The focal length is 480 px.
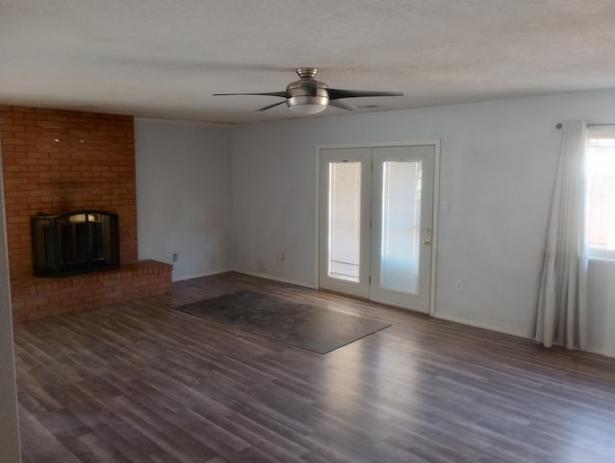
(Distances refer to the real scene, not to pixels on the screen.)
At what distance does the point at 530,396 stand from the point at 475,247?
186 centimetres

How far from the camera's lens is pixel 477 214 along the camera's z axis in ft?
16.5

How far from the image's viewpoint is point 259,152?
7215 mm

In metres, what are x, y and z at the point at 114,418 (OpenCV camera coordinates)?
(-1.27, 1.23, 3.17)

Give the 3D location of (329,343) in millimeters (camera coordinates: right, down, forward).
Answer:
(204, 1055, 4547)

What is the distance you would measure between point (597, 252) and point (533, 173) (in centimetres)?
90

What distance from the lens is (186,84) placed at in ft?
12.7

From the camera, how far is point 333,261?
6.44 meters

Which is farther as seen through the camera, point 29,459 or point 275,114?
point 275,114

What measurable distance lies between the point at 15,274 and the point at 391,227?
439cm

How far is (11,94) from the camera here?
4.55m

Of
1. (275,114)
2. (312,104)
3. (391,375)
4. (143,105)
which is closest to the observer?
(312,104)

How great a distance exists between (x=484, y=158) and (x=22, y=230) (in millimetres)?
5174

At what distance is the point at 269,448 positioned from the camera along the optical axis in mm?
2838

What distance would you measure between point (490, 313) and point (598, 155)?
5.98ft

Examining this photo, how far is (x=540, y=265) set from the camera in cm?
460

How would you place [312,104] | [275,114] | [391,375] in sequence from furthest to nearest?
[275,114] > [391,375] > [312,104]

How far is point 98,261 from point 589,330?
212 inches

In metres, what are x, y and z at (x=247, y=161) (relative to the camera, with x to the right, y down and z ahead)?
(-0.92, -1.07, 7.43)

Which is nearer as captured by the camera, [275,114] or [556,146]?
[556,146]

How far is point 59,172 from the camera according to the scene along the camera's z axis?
5766 mm

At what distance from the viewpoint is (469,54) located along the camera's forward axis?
2.83m

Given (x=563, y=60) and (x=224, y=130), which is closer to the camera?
(x=563, y=60)
